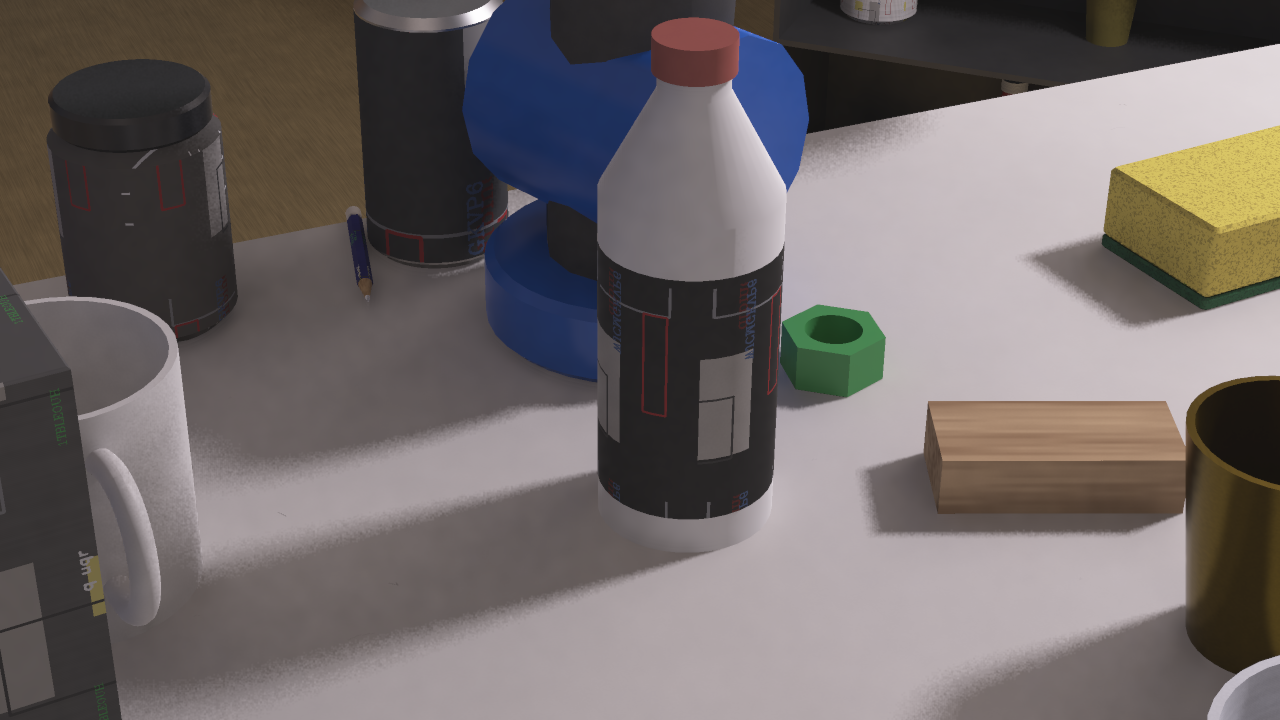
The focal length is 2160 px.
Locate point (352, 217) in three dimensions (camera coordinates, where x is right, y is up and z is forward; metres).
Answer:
(-0.136, 0.067, 1.022)

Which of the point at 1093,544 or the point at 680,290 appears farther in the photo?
the point at 1093,544

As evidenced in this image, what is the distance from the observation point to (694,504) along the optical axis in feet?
2.60

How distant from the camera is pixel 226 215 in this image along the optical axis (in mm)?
928

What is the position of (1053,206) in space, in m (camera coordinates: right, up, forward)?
(0.201, 0.075, 1.054)

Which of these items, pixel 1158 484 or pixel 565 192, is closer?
pixel 1158 484

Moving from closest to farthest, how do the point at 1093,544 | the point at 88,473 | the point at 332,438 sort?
1. the point at 88,473
2. the point at 1093,544
3. the point at 332,438

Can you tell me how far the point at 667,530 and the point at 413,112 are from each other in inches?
9.99

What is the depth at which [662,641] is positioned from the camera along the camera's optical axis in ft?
2.48

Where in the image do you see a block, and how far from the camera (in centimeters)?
(1054, 457), 81.7 centimeters

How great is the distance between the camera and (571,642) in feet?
2.48

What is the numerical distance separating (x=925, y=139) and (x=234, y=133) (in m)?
1.79

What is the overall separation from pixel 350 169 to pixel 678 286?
1987 millimetres

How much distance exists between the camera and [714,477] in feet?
2.58

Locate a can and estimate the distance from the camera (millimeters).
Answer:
(423, 132), 954 millimeters

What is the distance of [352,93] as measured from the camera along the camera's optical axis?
9.475ft

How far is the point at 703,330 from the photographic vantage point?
755 millimetres

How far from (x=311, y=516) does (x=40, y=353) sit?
293mm

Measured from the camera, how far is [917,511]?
2.715ft
